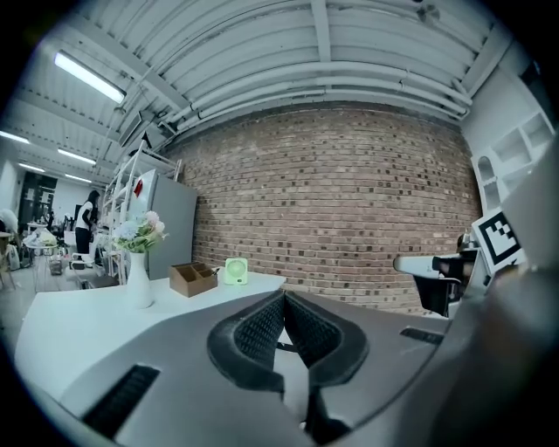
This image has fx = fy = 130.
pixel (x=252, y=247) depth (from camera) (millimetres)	1168
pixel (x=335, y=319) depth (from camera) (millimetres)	62
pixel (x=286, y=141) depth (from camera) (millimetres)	1180
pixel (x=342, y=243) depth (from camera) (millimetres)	976
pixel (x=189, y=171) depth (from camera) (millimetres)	1522
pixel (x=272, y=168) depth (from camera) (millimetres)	1187
